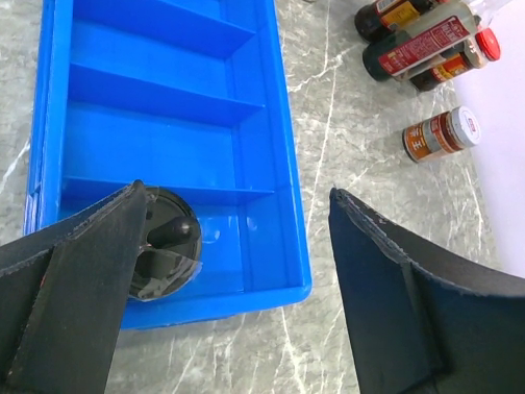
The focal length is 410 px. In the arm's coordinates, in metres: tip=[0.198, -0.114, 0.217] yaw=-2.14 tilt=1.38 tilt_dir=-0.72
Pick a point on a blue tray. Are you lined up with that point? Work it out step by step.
Blue tray: pixel (163, 87)
Going straight down, the gripper lands at: (69, 263)
Offset right in the picture ≈ 0.029 m
Offset up in the picture ≈ 0.135 m
Picture right, in the arm's axes = (cos(yaw), sin(yaw)) = (cos(-2.14), sin(-2.14)) = (-0.539, -0.842)
Picture up, in the arm's axes = (-sin(yaw), cos(yaw)) = (0.842, -0.539)
Move = offset right × picture right + offset up × picture up = 0.029 × (-0.539, -0.842) + 0.135 × (0.842, -0.539) = (0.098, -0.097) m
Target = tip + move = (0.198, -0.114) + (0.098, -0.097) = (0.296, -0.211) m
Distance to move = √(0.098² + (-0.097)²) = 0.138 m
Lined up (within 0.02 m)? 0.138 ≥ 0.02, so no
